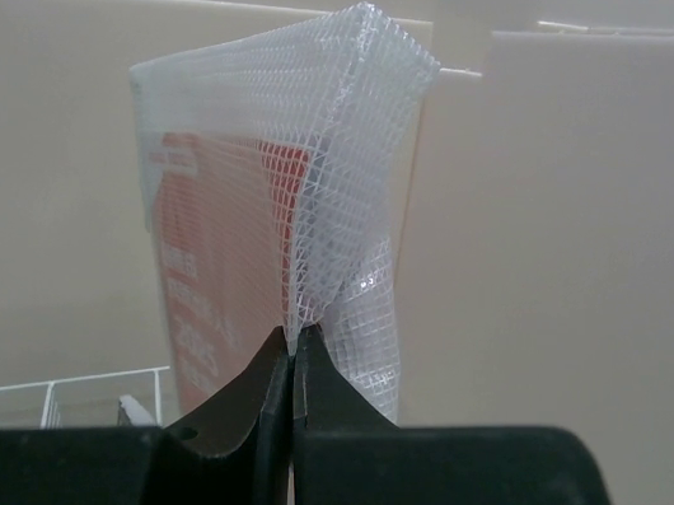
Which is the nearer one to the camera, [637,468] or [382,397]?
[382,397]

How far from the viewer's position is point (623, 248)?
34.2 cm

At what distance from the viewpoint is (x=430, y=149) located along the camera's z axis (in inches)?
20.23

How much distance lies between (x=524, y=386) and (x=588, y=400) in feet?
0.20

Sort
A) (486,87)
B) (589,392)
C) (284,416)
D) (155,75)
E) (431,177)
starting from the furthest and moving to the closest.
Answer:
(431,177), (486,87), (589,392), (155,75), (284,416)

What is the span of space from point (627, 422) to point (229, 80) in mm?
342

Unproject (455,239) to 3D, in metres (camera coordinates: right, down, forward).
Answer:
(0.114, -0.012, 0.489)

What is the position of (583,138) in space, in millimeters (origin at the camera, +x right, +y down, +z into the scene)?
(174, -81, 365)

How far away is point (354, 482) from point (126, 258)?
1.487 feet

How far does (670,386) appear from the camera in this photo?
1.043ft

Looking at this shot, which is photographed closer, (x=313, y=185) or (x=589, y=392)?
(x=313, y=185)

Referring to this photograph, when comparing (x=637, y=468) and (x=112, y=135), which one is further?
(x=112, y=135)

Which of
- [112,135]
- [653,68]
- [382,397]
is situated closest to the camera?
[382,397]

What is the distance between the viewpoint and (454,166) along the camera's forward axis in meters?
0.48

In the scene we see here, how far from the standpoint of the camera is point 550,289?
0.40 m

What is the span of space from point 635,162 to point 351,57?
11.41 inches

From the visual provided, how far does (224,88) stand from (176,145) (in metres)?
0.06

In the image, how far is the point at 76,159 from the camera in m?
0.40

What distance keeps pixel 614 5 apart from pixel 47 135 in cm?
60.1

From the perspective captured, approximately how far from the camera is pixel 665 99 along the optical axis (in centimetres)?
31.7

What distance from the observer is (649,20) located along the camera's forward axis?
24.00 inches

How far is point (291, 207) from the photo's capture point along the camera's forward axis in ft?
0.41

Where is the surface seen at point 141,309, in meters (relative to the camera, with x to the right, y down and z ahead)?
(-0.185, 0.054, 0.467)
